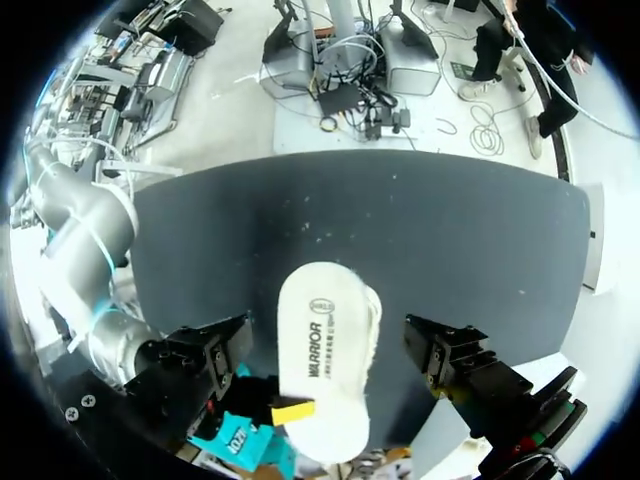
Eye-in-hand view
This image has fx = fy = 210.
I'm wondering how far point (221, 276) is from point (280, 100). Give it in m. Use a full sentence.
As the crow flies, point (280, 100) to point (221, 276) is 0.989 m.
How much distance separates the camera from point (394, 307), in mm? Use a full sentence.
The estimated depth of point (394, 307) from the camera is 290 mm.
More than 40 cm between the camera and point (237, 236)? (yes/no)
no
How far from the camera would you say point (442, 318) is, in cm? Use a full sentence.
Point (442, 318) is at a depth of 27.8 cm.
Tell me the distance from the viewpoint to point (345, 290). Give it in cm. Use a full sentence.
Relative to the camera, point (345, 290) sits at a depth of 14.0 cm.
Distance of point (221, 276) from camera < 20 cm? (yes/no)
no
